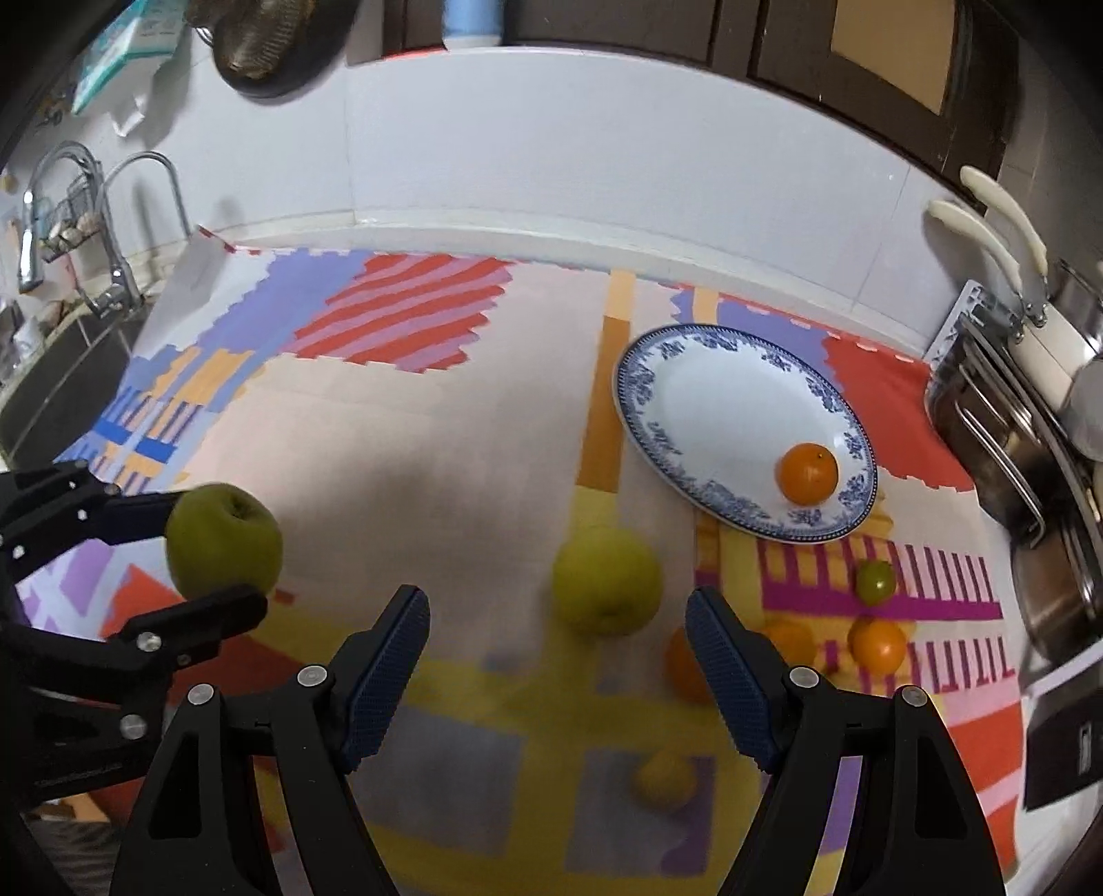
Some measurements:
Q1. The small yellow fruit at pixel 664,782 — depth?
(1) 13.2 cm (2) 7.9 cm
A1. (1)

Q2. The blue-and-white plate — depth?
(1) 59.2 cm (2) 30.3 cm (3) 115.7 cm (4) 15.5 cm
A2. (2)

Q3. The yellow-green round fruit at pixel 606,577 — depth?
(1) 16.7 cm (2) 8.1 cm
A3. (1)

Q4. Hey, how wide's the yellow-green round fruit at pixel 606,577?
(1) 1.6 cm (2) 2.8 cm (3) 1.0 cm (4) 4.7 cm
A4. (4)

